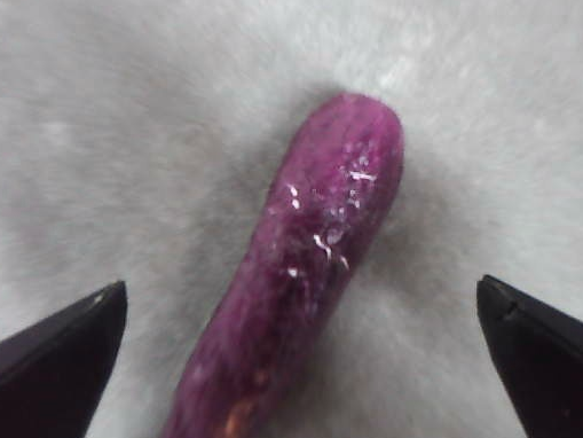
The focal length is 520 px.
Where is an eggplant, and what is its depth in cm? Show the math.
Location: (313, 271)
Opposite edges: (236, 270), (329, 314)
Apparent span = √((329 − 236)² + (314 − 270)²) = 103 px
Real span ≈ 3.5 cm
Distance from the camera = focal length × real span / apparent span = 520 × 3.5 / 103 = 17.7 cm
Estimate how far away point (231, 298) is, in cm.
17.8
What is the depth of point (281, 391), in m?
0.18
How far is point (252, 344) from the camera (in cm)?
17.0
